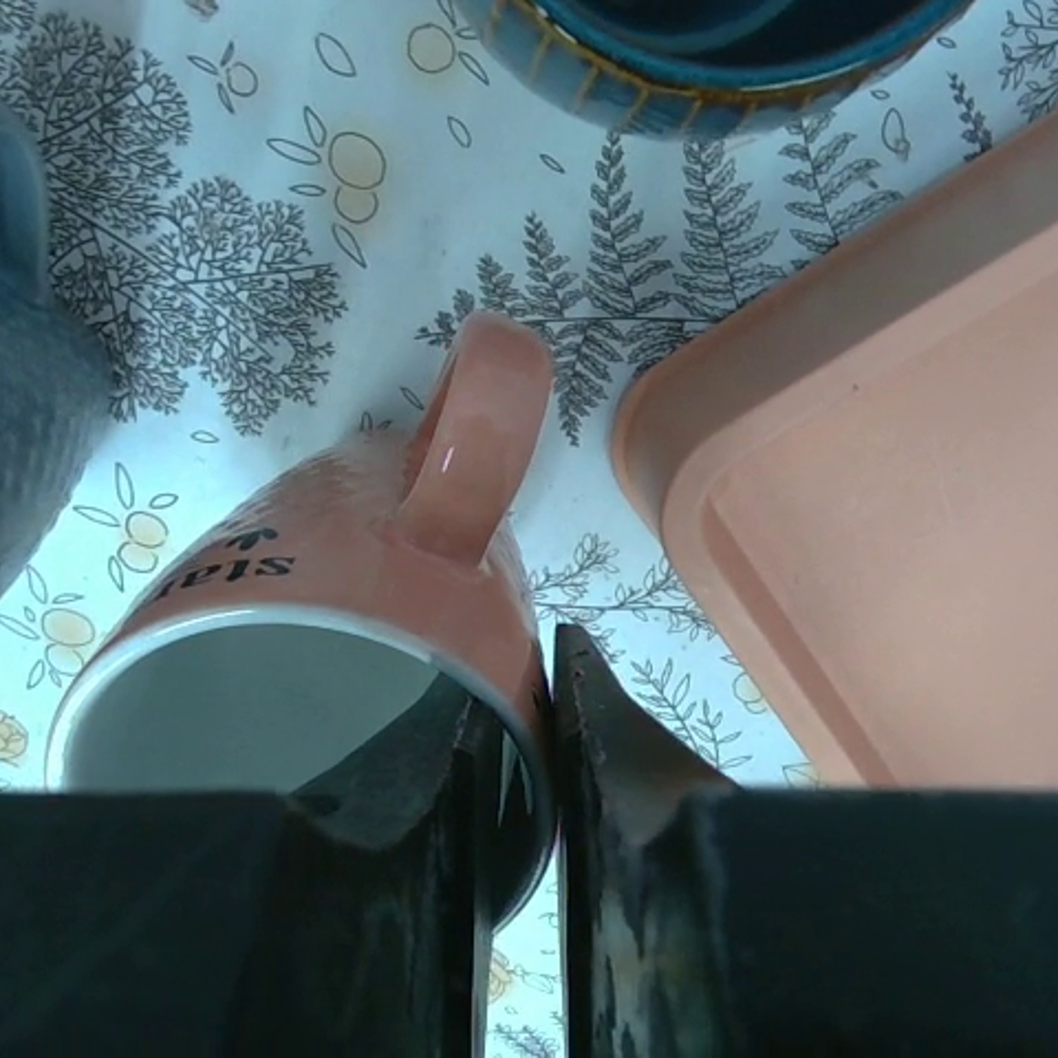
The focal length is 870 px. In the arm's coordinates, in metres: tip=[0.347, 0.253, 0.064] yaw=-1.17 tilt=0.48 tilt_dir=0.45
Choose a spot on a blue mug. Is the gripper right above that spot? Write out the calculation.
Blue mug: at (651, 67)
Going straight down, the gripper lands at: (520, 650)
Offset right in the image ≈ 0.018 m
Offset up in the image ≈ 0.088 m
Image right, in the arm's axes = (cos(yaw), sin(yaw)) = (cos(-1.17), sin(-1.17)) = (0.390, -0.921)
Image up, in the arm's axes = (-sin(yaw), cos(yaw)) = (0.921, 0.390)
Move = offset right * image right + offset up * image up = 0.018 * (0.390, -0.921) + 0.088 * (0.921, 0.390) = (0.088, 0.018) m
New position = tip + move = (0.347, 0.253) + (0.088, 0.018) = (0.435, 0.271) m
Length of the move = sqrt(0.088^2 + 0.018^2) = 0.090 m
Lined up (within 0.02 m)? 0.090 >= 0.02, so no
